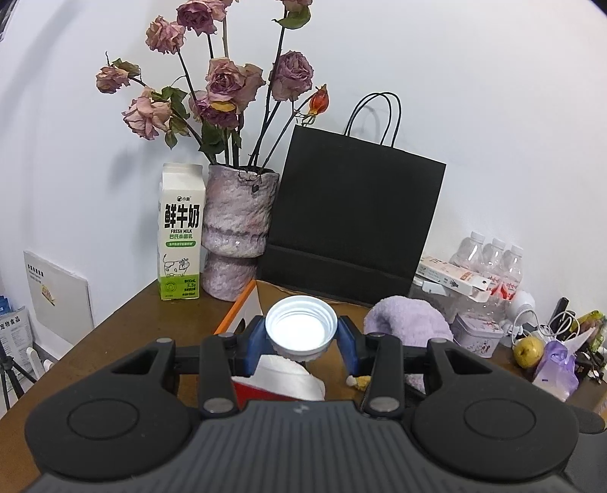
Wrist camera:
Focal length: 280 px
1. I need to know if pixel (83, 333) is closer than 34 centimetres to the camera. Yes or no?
no
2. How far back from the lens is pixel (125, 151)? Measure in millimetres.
550 millimetres
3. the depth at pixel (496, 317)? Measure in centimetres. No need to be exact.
53 centimetres
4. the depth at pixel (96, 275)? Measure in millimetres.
661 millimetres
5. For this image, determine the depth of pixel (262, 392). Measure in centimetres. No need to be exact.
24 centimetres
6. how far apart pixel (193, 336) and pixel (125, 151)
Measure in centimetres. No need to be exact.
48 centimetres
